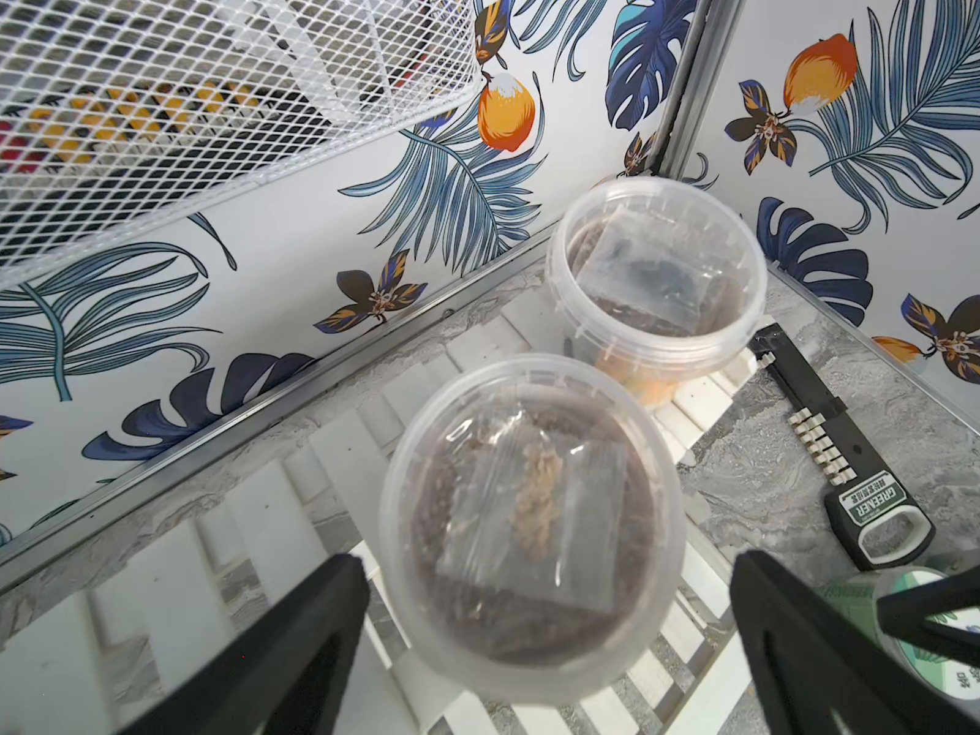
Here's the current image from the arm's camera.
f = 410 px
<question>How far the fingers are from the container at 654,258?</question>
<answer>0.092 m</answer>
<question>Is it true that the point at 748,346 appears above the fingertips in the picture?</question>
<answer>yes</answer>
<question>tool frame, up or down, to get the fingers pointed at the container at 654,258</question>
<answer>up</answer>
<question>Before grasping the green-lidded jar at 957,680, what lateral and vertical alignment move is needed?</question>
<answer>right 0.293 m, down 0.248 m</answer>
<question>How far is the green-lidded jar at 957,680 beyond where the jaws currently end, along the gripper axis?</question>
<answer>0.100 m</answer>
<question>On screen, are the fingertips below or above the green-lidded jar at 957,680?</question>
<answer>above</answer>
